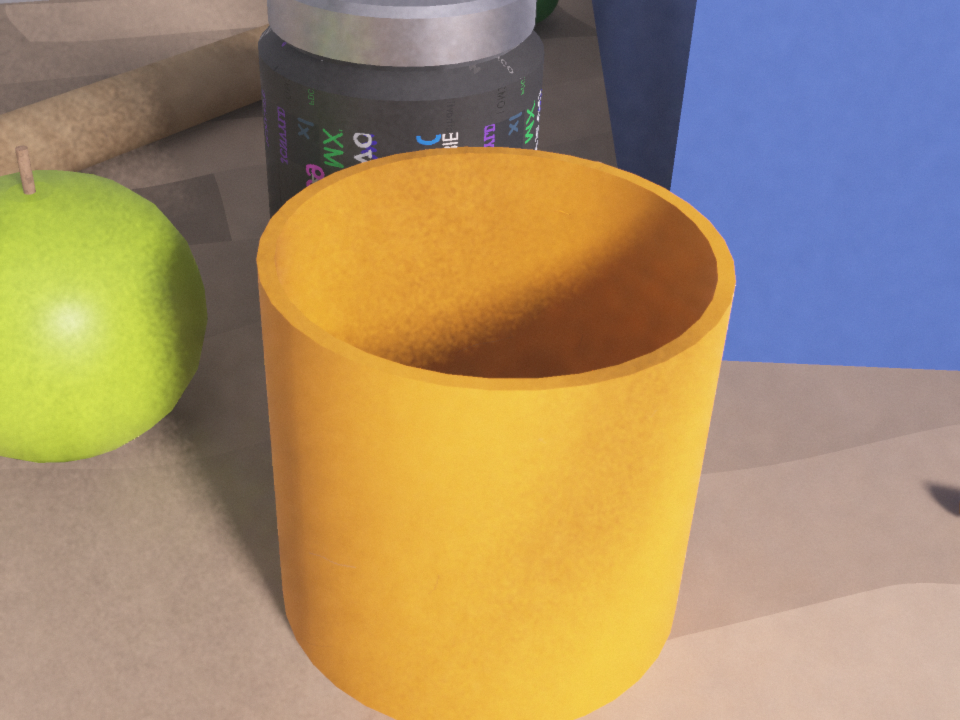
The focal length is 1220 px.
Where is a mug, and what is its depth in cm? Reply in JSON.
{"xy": [478, 481], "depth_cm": 19.1}
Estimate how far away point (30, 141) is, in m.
0.38
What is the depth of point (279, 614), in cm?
24.9
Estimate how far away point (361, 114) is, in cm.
27.9
